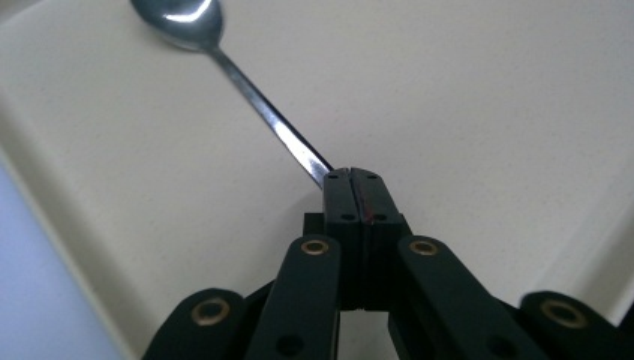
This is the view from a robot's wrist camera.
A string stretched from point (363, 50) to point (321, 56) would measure 19 millimetres.
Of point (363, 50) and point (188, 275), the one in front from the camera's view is point (188, 275).
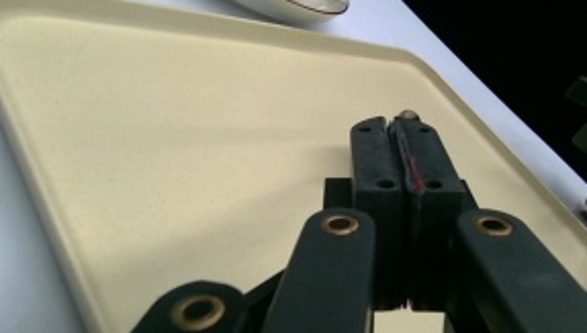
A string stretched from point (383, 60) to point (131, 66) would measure 252 millimetres.
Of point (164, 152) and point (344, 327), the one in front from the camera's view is point (344, 327).
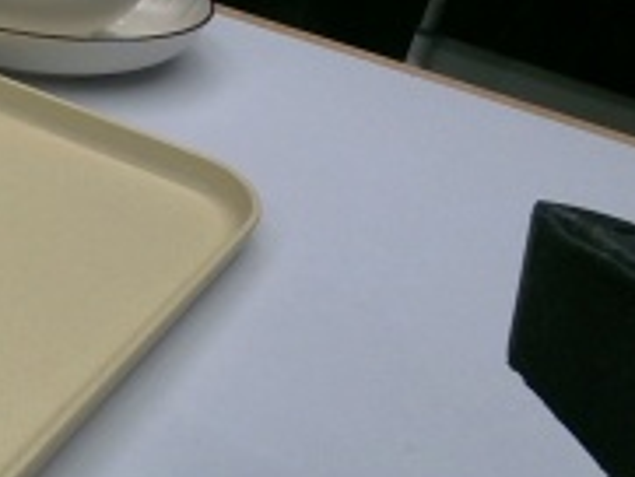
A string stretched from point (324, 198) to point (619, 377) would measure 223 millimetres.
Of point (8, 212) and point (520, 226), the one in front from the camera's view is point (8, 212).
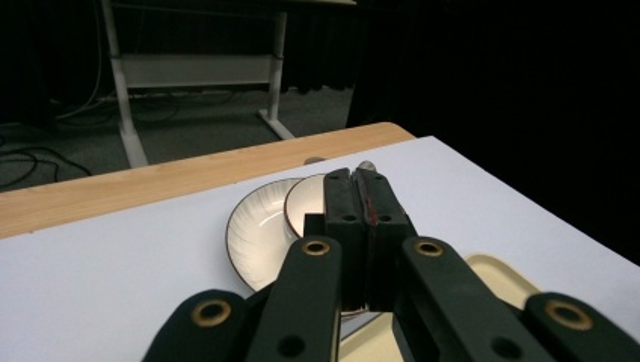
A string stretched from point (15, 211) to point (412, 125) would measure 1082 millimetres.
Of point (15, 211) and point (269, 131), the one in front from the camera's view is point (15, 211).
